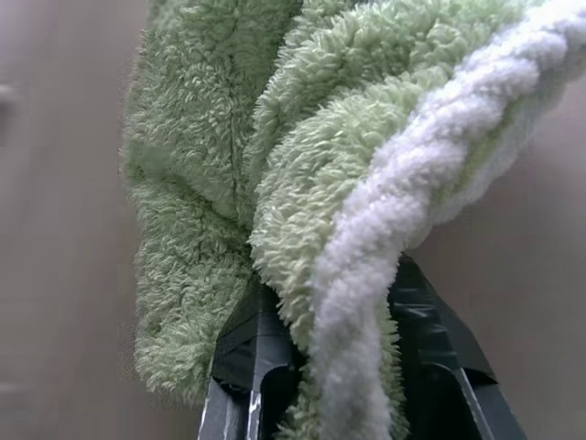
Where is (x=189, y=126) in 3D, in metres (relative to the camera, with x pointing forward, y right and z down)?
(0.094, -0.026, -0.025)

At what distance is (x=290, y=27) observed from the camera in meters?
0.088

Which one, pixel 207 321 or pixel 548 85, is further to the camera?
pixel 207 321

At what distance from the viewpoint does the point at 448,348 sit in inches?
2.30

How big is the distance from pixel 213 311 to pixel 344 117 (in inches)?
2.12

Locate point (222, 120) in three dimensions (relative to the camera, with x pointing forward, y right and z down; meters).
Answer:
(0.092, -0.017, -0.026)

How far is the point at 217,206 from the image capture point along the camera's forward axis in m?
0.096

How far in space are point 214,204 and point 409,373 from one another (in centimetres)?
6.1

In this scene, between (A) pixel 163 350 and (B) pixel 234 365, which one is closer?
(B) pixel 234 365

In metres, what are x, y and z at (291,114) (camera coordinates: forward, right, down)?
(0.074, 0.001, -0.022)

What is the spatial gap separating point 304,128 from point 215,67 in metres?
0.041

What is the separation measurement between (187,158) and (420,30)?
62mm

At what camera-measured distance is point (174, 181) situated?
3.97 inches

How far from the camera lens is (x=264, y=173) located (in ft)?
0.267

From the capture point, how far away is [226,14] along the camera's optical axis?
0.297 ft

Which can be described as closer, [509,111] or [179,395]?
[509,111]

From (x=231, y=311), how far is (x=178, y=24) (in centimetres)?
7.4

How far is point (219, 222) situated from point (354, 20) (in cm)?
5.6

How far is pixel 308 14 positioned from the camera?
83 mm

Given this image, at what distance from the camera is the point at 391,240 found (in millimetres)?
55

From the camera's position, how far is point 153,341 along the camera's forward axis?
8.9 cm
